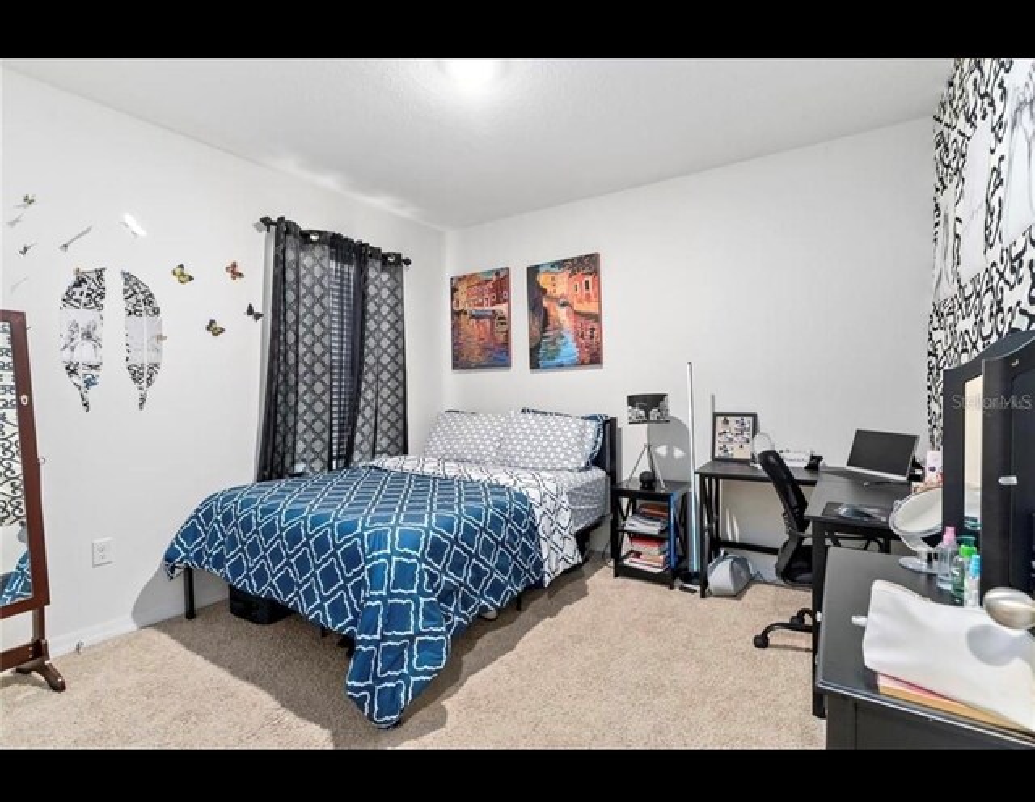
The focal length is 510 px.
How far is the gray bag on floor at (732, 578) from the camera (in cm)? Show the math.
Endpoints: (707, 575), (753, 575)
True size ≈ 25.5 cm
Size in pixels = 753 − 707 = 46 px
Depth = focal length × true size / size in pixels = 510 × 25.5 / 46 = 282.7 cm
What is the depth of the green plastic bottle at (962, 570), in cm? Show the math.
Endpoints: (968, 536), (955, 599)
True size ≈ 14.1 cm
Size in pixels = √((968 − 955)² + (599 − 536)²) = 64 px
Depth = focal length × true size / size in pixels = 510 × 14.1 / 64 = 112.4 cm
